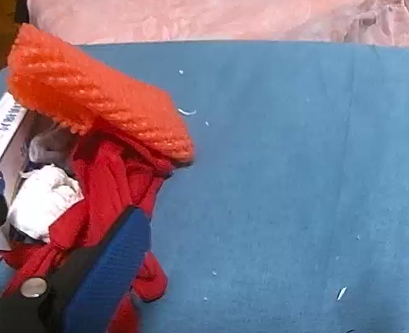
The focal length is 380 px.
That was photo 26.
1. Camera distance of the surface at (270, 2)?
Roughly 26.1 inches.
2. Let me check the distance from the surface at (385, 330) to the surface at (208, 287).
That's roughly 3.7 inches.
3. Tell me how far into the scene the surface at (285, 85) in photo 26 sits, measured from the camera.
13.1 inches, roughly.
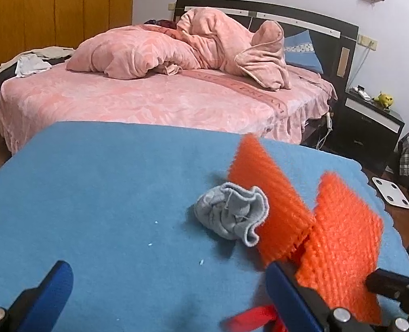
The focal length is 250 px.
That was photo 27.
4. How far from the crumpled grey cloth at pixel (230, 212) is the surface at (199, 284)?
Looks like 2.5 inches.
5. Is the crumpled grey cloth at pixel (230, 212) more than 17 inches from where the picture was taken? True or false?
false
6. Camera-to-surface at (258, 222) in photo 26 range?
It's about 9.0 inches away.
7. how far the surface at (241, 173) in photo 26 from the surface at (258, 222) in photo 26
My estimate is 1.8 inches.
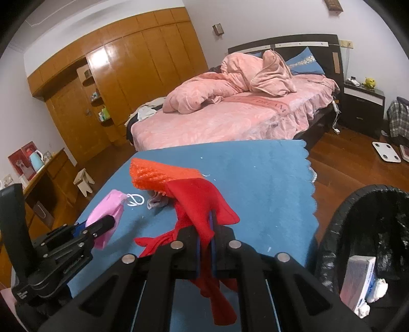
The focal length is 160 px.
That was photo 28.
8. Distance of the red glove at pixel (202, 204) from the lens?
That's 4.6 inches.
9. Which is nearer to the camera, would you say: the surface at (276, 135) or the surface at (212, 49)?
The surface at (276, 135) is closer to the camera.
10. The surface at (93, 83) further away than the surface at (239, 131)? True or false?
true
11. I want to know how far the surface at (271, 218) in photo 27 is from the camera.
8.0 inches, roughly.
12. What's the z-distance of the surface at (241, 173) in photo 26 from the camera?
Close to 10.3 inches.
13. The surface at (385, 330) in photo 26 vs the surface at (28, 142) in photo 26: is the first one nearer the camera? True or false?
true
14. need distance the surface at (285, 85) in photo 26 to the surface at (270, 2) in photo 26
I get 16.0 inches.
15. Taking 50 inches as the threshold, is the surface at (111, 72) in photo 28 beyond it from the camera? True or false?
true
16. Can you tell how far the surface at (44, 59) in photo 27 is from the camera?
About 47.3 inches.
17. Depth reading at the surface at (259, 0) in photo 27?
Close to 79.2 inches.
